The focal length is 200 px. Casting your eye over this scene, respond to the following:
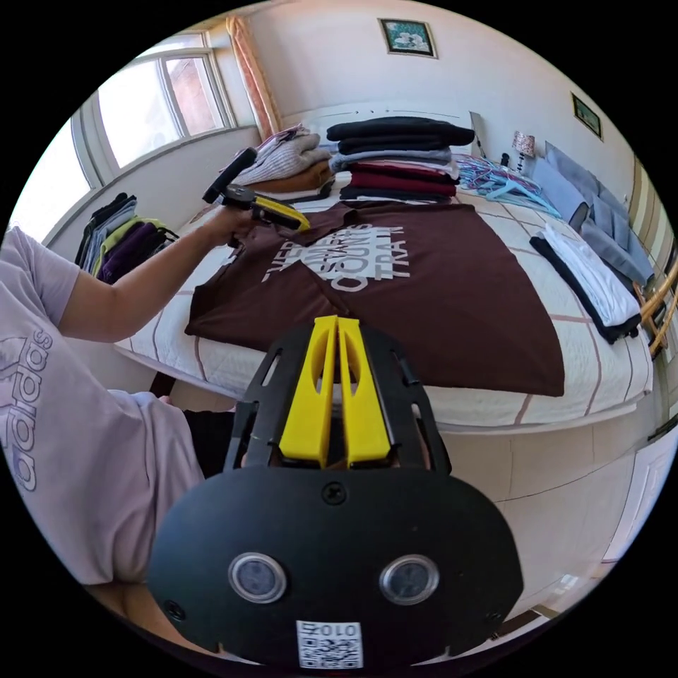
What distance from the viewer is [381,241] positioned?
0.435 metres

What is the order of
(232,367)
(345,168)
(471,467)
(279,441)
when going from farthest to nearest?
1. (471,467)
2. (345,168)
3. (232,367)
4. (279,441)

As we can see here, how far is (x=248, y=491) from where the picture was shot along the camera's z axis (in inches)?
1.74

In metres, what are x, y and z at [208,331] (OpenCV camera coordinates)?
(-0.272, -0.034, 0.377)

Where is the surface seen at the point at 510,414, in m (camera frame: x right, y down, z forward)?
(0.328, 0.125, 0.276)

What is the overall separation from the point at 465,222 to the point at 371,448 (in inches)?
27.30

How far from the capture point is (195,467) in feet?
0.899

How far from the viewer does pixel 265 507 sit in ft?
0.136

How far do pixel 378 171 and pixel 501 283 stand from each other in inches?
22.35

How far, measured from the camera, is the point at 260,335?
0.350 metres

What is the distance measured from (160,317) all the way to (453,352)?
2.547 ft

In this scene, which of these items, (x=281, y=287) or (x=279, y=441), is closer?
(x=279, y=441)

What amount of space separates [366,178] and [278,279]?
0.548m

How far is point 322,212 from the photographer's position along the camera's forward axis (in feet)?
1.852

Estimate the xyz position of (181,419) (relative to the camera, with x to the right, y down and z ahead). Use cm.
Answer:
(-32.1, 14.9, 32.7)

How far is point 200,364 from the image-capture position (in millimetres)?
431

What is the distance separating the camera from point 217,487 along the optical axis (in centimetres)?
4.4

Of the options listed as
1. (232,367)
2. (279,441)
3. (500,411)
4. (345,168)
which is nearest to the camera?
(279,441)

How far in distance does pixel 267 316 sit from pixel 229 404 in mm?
1006

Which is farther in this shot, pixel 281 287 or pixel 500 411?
pixel 281 287

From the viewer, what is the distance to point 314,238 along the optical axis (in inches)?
19.15

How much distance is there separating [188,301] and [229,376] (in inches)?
10.84

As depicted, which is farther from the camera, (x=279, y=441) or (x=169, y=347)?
(x=169, y=347)
